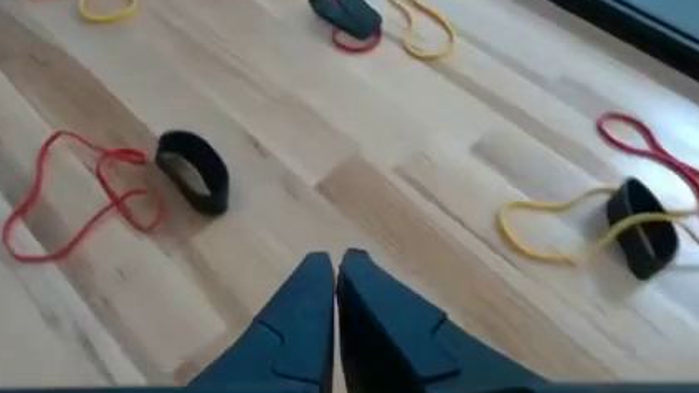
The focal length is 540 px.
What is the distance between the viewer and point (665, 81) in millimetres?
406

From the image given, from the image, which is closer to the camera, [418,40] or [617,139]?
[617,139]

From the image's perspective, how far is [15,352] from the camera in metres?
0.227

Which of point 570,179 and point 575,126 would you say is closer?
point 570,179

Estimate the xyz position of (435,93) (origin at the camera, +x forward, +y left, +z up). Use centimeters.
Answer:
(36.4, -5.6, 6.9)

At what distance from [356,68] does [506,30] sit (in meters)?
0.128

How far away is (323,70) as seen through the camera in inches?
14.24

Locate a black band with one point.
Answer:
[190, 169]

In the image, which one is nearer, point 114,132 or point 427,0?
point 114,132

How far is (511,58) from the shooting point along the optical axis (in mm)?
396

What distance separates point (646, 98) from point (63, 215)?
0.385 metres

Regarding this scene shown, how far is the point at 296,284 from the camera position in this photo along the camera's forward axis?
0.279 ft

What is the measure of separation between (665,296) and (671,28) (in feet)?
0.727

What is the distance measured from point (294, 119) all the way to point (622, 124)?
0.712 ft

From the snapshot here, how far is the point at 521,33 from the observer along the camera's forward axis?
0.415 meters

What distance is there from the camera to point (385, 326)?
73mm

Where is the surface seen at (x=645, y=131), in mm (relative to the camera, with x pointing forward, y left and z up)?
(371, -192, 43)

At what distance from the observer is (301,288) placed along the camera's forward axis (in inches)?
3.31
